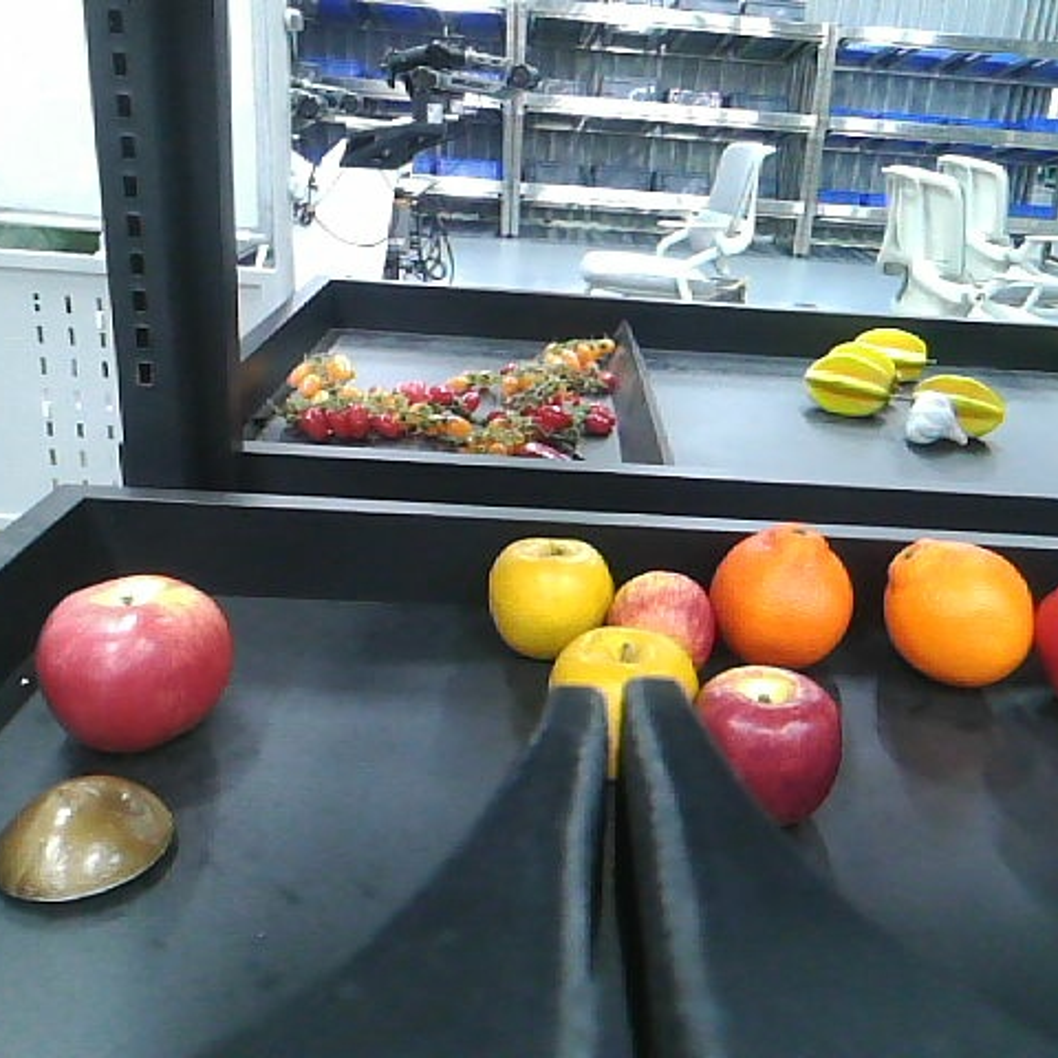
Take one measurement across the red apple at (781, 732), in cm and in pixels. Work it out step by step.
Actual size ≈ 7.8 cm
Edges: (739, 668), (826, 798)
Size in pixels = sqrt((826 - 739)^2 + (798 - 668)^2) = 156 px
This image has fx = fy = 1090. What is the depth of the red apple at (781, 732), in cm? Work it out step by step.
Depth = focal length * actual size / size in pixels = 1090 * 7.8 / 156 = 54.5 cm
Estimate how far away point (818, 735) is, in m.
0.549
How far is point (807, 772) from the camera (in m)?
0.545
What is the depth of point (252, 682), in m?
0.660
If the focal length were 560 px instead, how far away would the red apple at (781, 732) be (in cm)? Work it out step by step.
Depth = focal length * actual size / size in pixels = 560 * 7.8 / 156 = 28.0 cm
